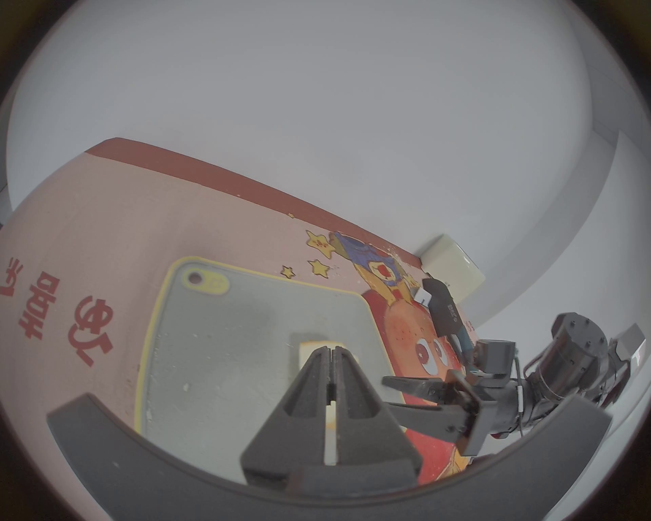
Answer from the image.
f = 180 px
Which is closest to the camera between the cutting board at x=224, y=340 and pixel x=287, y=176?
the cutting board at x=224, y=340
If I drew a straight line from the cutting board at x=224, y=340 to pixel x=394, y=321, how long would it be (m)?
about 0.262 m
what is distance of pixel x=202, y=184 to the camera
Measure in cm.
about 24.6 cm
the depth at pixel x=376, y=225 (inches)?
about 20.9 in
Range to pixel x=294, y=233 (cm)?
about 30.0 cm
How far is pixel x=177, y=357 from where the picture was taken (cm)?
about 9.5 cm
